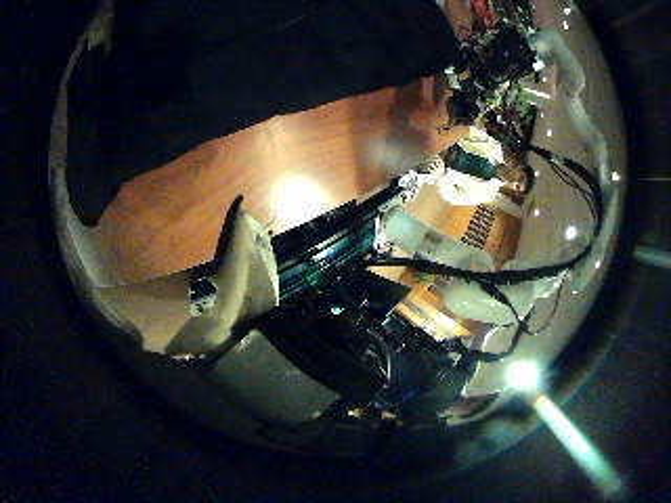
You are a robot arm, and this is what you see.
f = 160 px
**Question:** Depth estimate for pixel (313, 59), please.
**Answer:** 4.9 inches

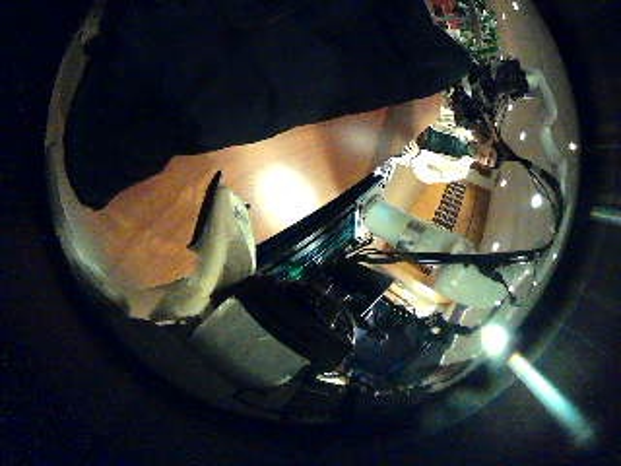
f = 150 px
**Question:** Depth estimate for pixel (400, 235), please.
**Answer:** 11.2 inches

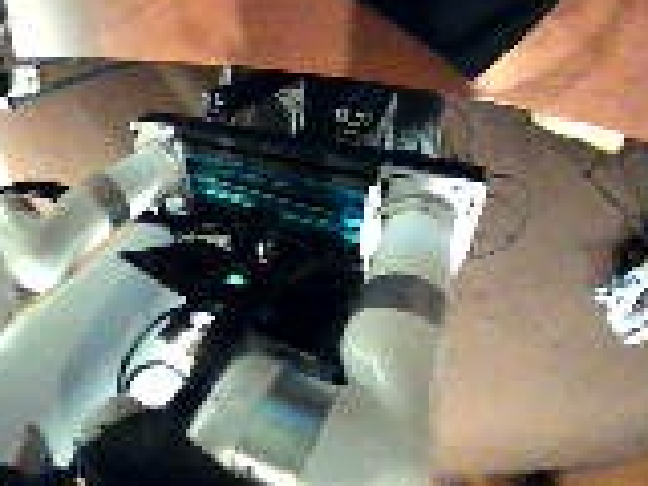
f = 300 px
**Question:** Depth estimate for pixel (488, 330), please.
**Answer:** 61.4 inches

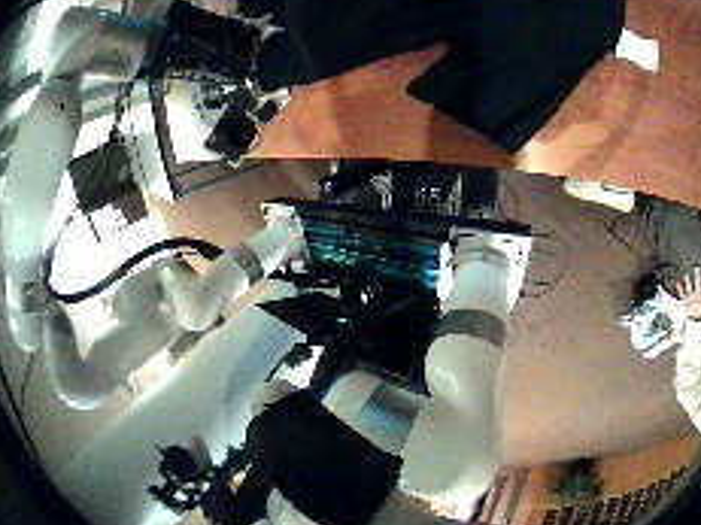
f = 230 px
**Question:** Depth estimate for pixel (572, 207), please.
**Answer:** 27.6 inches

